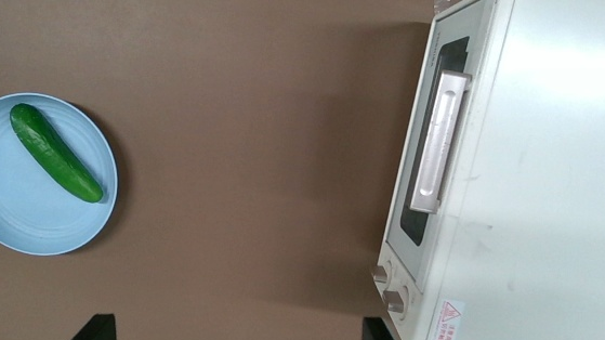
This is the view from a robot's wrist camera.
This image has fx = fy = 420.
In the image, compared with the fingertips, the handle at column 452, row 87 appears higher.
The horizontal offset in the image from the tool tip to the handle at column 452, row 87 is 17.2 cm to the right.
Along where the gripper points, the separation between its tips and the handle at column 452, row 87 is 23.8 cm.
